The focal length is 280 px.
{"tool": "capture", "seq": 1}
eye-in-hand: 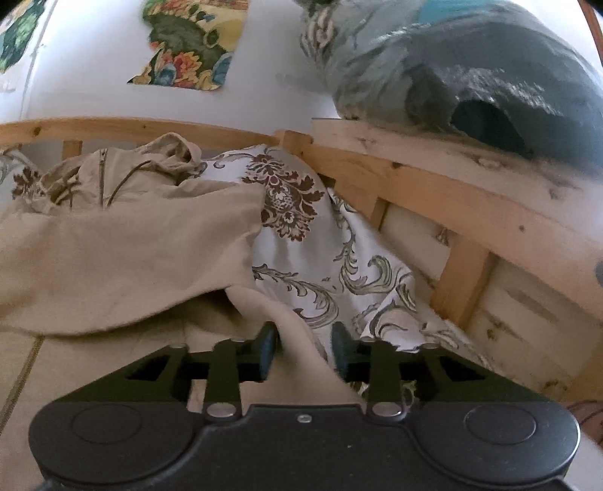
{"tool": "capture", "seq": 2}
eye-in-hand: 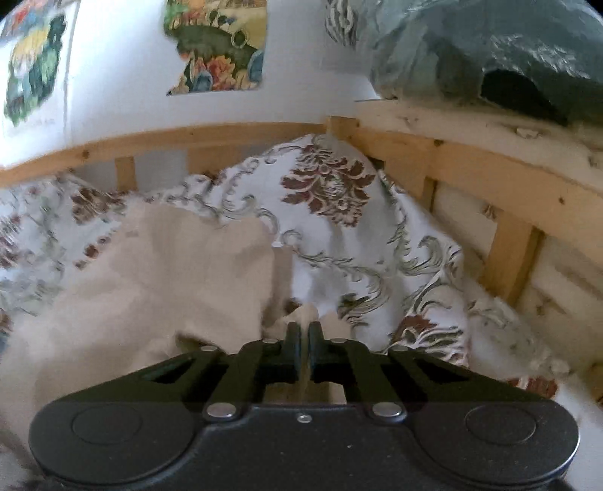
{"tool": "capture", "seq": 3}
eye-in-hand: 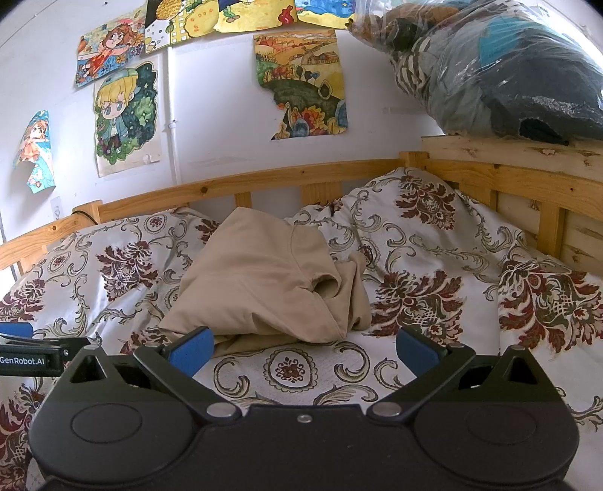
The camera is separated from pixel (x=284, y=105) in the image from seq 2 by 0.63 meters.
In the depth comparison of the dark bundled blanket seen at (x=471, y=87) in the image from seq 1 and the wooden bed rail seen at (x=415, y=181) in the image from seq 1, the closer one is the dark bundled blanket.
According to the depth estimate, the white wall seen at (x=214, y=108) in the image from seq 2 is 0.60 meters from the camera.
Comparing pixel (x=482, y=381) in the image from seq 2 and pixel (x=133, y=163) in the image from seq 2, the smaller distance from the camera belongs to pixel (x=482, y=381) in the image from seq 2.
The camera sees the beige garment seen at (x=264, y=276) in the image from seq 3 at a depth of 0.41 meters.
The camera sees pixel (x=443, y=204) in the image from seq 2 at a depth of 0.36 meters.
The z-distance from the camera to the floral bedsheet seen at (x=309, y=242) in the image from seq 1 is 0.40 meters.
